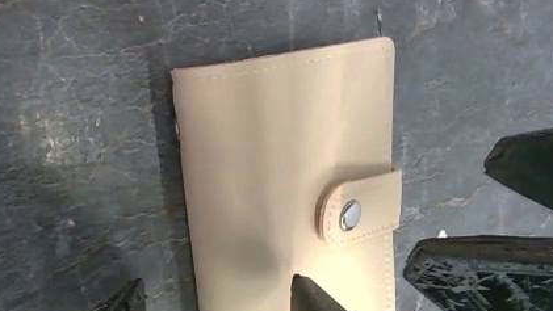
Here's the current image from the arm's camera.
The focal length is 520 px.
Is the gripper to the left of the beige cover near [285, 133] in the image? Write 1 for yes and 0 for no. 1
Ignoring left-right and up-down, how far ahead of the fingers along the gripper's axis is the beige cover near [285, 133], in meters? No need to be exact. Around 0.03 meters
